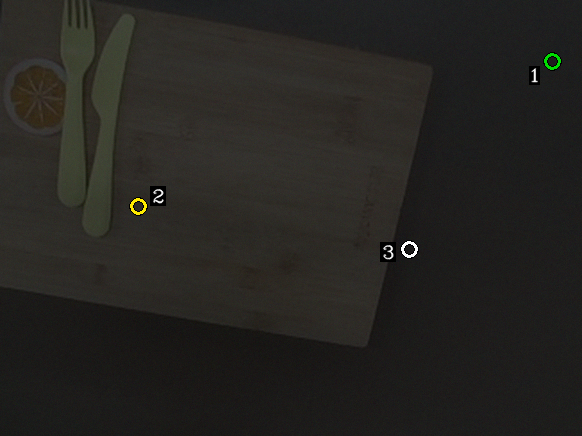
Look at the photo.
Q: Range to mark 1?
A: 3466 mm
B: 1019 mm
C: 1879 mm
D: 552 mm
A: D: 552 mm
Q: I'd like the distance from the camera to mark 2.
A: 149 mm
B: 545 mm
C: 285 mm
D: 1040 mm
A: B: 545 mm
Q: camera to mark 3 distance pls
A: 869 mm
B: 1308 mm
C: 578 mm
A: C: 578 mm
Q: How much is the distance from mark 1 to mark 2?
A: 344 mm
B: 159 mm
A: A: 344 mm
